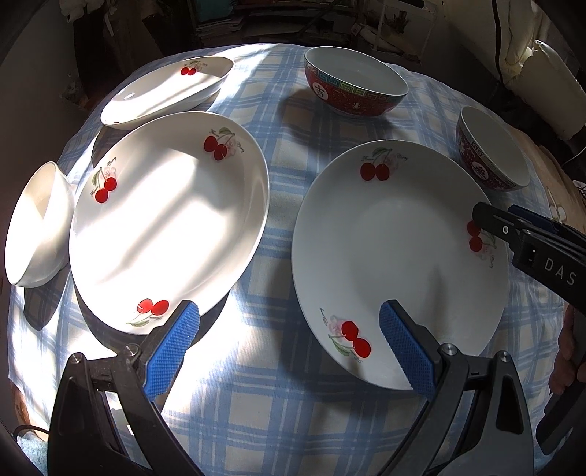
The smaller cherry plate at (165, 92) is how far from the camera? A rough figure will do. Answer: 238 millimeters
Estimate depth: point (420, 227). A rough figure will do. Answer: 166 millimeters
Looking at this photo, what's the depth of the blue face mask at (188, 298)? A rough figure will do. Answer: Not in this picture
